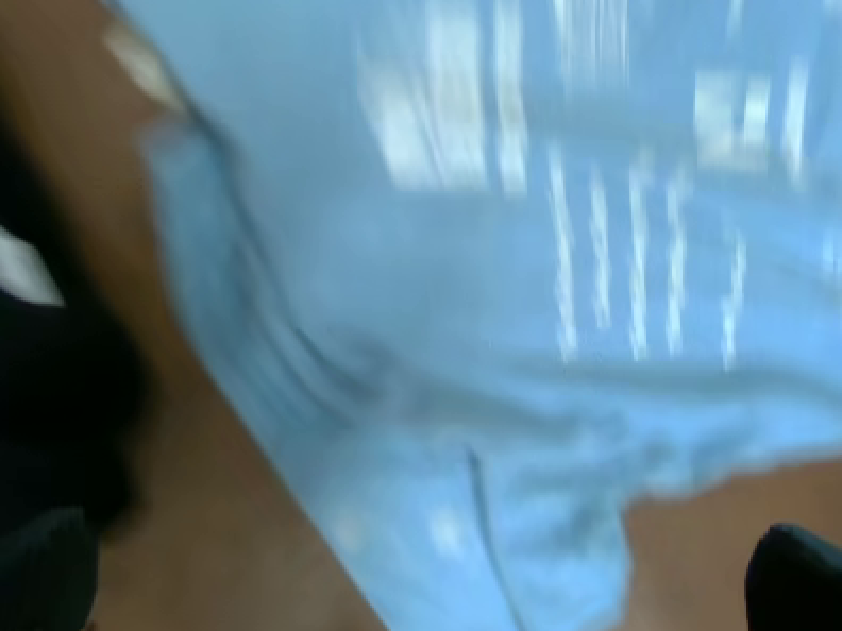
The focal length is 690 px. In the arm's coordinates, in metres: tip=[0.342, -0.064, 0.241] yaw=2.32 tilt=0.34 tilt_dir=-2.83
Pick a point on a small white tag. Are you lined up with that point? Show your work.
Small white tag: at (3, 258)
Where the gripper would land: (349, 296)
Offset right in the picture ≈ -0.124 m
Offset up in the picture ≈ 0.027 m
Picture right, in the arm's axes = (cos(yaw), sin(yaw)) = (cos(2.32), sin(2.32)) = (-0.681, 0.732)
Picture up, in the arm's axes = (-sin(yaw), cos(yaw)) = (-0.732, -0.681)
Move = offset right · picture right + offset up · picture up = -0.124 · (-0.681, 0.732) + 0.027 · (-0.732, -0.681) = (0.065, -0.109) m
Goal = tip + move = (0.342, -0.064) + (0.065, -0.109) = (0.407, -0.173) m
Distance to move = √(0.065² + (-0.109)²) = 0.127 m
Lined up (within 0.02 m)? 0.127 ≥ 0.02, so no
